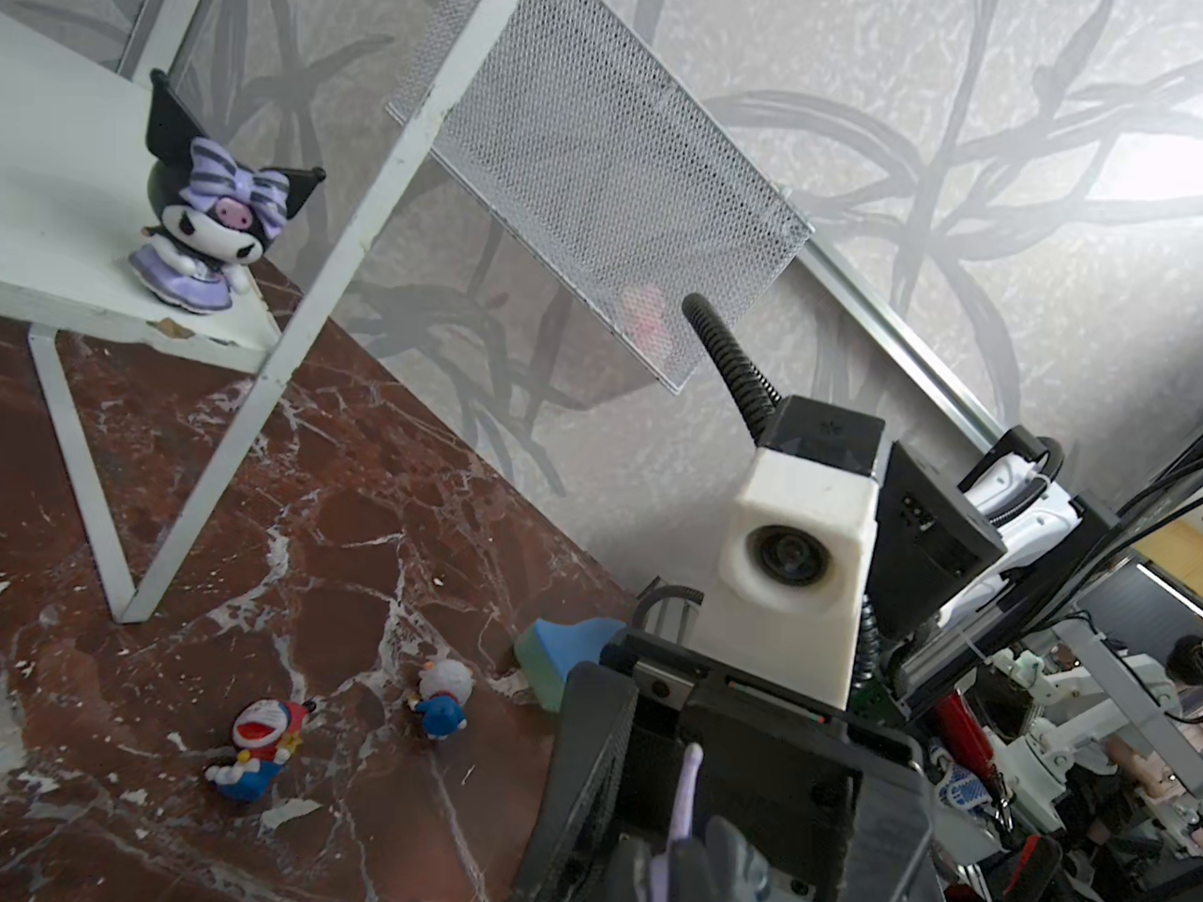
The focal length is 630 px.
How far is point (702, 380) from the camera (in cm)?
68.8
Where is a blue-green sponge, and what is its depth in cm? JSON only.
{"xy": [556, 644], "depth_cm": 48.6}
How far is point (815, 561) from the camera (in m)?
0.155
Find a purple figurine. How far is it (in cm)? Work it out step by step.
Position in the image: (224, 206)
Endpoints: (141, 283), (224, 148)
Span in the image = sqrt((224 - 141)^2 + (283 - 148)^2) = 158 px
Physical span: about 5.4 cm
Distance from the camera = focal length * physical span / span in the image = 630 * 5.4 / 158 = 21.5 cm
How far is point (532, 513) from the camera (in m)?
0.662
